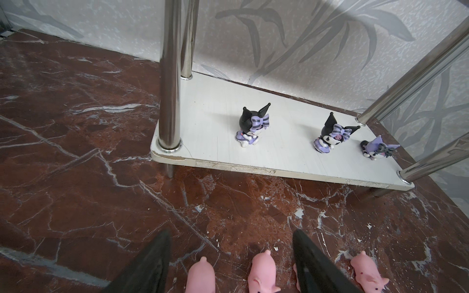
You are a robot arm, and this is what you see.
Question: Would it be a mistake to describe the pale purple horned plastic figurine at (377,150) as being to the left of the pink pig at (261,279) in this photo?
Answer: yes

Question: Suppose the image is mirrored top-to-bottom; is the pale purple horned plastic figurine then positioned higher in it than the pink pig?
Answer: no

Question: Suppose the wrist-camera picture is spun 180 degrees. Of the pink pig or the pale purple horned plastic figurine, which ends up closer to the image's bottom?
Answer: the pale purple horned plastic figurine

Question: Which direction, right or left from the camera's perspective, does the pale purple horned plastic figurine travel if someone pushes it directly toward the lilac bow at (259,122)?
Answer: left

